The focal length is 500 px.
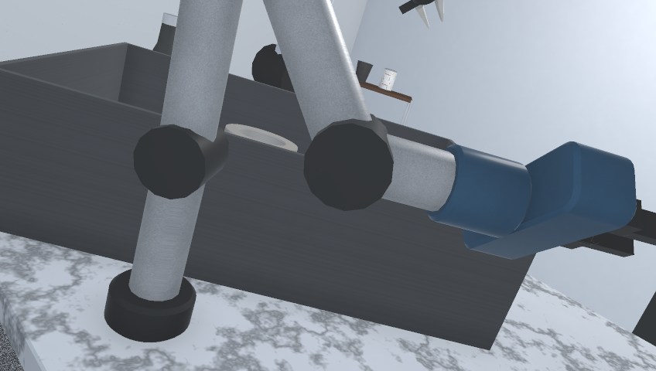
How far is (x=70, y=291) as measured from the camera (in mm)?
477

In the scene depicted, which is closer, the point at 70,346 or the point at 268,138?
the point at 70,346

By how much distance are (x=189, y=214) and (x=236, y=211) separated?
11.1cm

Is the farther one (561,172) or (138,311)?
(138,311)

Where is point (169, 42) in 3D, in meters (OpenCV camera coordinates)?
(-0.286, -0.257, 0.909)

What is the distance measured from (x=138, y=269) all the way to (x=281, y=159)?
0.174 metres

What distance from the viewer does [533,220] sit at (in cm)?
34.8

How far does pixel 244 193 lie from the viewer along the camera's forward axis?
0.531 metres

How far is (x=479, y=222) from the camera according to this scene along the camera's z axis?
0.357 metres

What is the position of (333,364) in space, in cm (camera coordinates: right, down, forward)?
(0.6, 17.5, 49.4)

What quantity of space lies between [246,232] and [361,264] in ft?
0.435

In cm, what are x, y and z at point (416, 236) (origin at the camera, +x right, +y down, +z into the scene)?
(9.7, 5.6, 55.4)

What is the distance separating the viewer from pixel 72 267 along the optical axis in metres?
0.513

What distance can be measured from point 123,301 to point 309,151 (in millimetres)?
229

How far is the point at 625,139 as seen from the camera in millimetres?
2574

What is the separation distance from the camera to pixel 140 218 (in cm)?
53.5

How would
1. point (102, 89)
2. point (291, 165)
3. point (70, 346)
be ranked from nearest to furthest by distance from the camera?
point (70, 346) → point (291, 165) → point (102, 89)

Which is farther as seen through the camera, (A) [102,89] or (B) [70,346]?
(A) [102,89]

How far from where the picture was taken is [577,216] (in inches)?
12.72

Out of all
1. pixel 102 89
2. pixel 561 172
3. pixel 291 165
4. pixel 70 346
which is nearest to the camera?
pixel 561 172

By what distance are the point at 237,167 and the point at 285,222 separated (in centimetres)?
7.9

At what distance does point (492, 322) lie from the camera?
594mm

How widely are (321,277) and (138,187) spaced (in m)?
0.219
